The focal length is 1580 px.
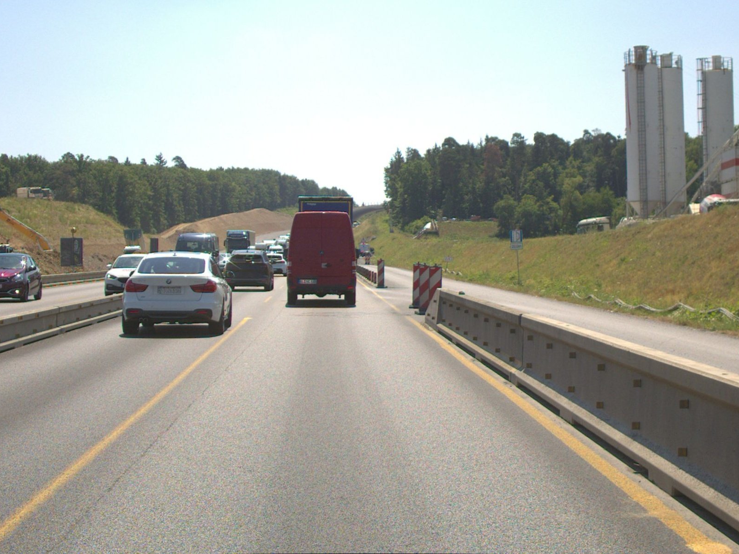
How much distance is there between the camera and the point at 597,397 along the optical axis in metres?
13.7

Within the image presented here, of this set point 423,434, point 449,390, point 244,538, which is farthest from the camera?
point 449,390

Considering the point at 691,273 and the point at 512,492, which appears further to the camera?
the point at 691,273

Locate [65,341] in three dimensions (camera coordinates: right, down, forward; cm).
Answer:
(-497, 106, 2585)

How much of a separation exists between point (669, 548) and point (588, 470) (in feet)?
9.46

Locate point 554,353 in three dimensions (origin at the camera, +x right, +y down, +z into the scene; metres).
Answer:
(1.93, 0.79, 16.44)

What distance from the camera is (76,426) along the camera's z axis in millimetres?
13707

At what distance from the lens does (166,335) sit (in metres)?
27.4

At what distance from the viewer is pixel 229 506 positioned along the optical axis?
9.44 meters

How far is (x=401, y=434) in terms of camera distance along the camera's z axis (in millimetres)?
13111

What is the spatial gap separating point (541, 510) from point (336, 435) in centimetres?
392

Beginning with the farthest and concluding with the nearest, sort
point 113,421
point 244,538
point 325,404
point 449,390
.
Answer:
point 449,390
point 325,404
point 113,421
point 244,538

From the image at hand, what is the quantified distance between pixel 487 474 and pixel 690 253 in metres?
49.2

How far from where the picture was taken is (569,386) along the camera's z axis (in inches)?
607

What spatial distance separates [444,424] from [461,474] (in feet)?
9.83

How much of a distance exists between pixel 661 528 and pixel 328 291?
1373 inches

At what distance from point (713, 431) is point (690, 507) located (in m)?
0.47

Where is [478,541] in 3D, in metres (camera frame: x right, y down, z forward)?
(0.57, 1.37, 8.25)

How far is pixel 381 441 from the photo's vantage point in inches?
499

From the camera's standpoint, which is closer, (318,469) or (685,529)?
(685,529)

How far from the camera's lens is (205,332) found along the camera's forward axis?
28977 mm

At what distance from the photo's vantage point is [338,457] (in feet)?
38.0

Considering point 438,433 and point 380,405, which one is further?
point 380,405
